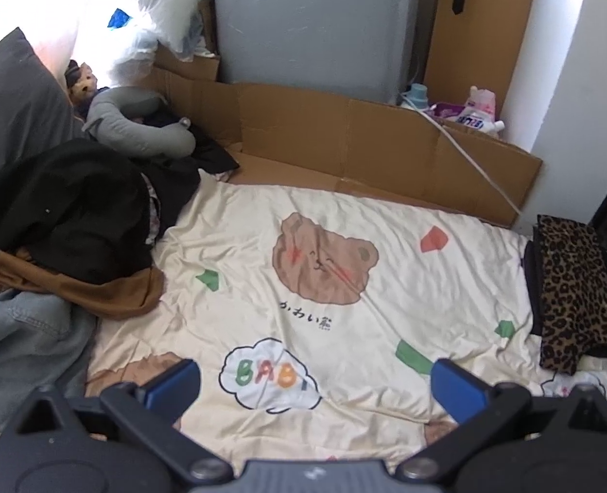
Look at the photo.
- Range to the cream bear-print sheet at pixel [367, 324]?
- I'd estimate 58.9 cm.
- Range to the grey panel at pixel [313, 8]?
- I'd estimate 64.6 cm.
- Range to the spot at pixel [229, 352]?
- I'd estimate 54.8 cm.
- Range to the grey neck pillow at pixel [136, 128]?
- I'd estimate 69.1 cm.
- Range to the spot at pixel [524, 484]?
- I'd estimate 4.3 cm.
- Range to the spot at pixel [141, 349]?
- I'd estimate 54.2 cm.
